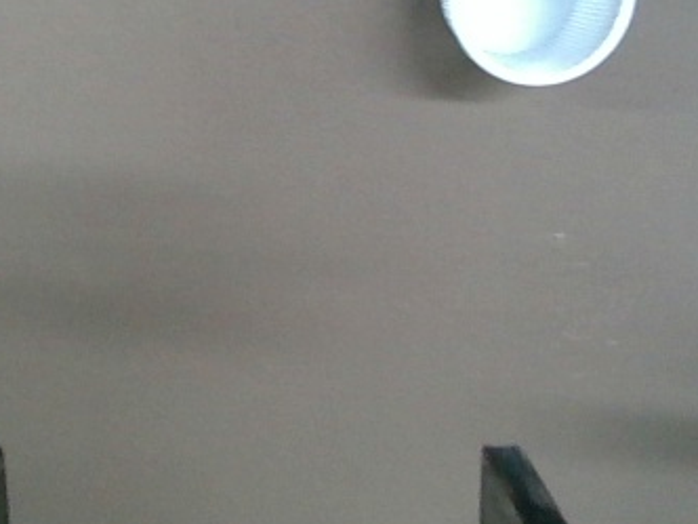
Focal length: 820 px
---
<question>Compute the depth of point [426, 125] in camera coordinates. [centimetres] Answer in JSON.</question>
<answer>{"result_cm": 52.6}</answer>
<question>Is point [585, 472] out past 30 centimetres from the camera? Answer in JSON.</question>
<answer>{"result": true}</answer>
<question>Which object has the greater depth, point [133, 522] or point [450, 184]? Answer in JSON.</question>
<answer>{"result": "point [133, 522]"}</answer>
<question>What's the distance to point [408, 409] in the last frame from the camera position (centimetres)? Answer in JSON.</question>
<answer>{"result_cm": 59.4}</answer>
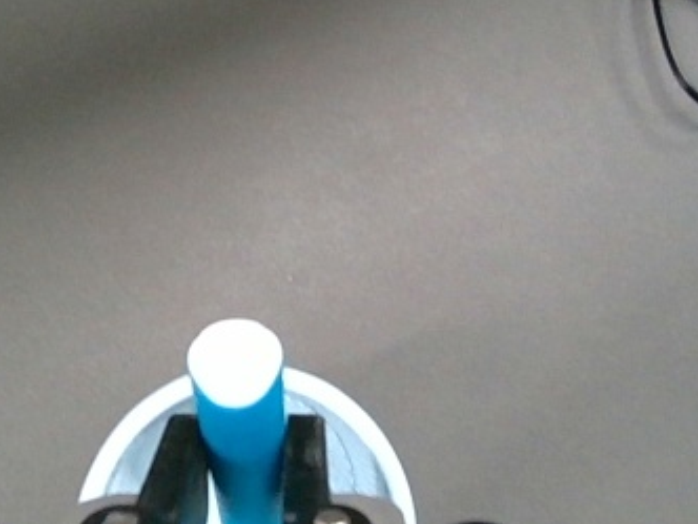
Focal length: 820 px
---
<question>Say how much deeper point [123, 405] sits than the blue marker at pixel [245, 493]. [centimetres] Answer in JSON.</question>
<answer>{"result_cm": 15.8}</answer>
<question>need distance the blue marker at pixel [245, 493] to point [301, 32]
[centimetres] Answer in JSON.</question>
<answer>{"result_cm": 24.3}</answer>
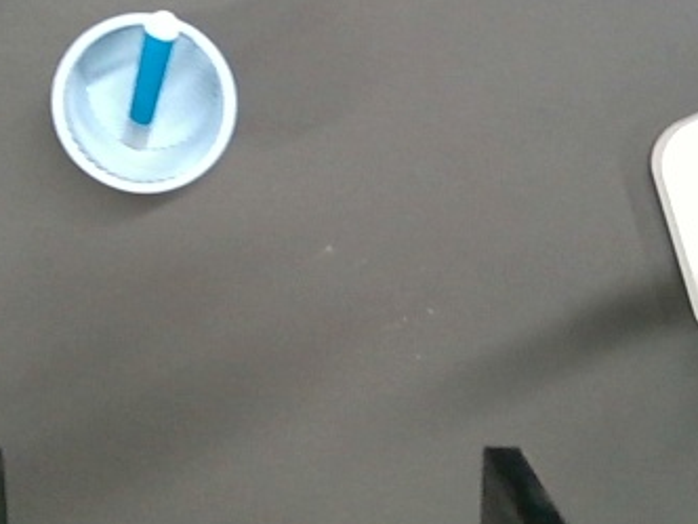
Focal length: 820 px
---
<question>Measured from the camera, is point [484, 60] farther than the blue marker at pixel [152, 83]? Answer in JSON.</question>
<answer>{"result": true}</answer>
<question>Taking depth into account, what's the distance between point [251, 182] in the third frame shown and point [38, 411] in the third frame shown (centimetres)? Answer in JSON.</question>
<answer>{"result_cm": 20.9}</answer>
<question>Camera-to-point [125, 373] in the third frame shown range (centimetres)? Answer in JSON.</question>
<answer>{"result_cm": 54.1}</answer>
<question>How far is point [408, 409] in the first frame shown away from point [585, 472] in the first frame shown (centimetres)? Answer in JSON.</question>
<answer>{"result_cm": 13.6}</answer>
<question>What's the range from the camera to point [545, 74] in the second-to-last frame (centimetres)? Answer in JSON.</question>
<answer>{"result_cm": 36.3}</answer>
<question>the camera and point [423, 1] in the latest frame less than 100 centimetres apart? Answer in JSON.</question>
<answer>{"result": true}</answer>
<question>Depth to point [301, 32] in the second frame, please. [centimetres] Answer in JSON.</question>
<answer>{"result_cm": 35.2}</answer>
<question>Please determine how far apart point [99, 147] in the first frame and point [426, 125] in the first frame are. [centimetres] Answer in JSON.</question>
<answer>{"result_cm": 21.6}</answer>
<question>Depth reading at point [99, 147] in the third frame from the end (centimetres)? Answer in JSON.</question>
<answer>{"result_cm": 52.8}</answer>
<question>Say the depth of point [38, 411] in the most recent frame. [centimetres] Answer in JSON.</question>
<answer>{"result_cm": 53.6}</answer>
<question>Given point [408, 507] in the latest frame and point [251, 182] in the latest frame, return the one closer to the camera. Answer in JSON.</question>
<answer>{"result": "point [251, 182] in the latest frame"}</answer>
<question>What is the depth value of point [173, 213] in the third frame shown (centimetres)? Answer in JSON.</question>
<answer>{"result_cm": 51.6}</answer>
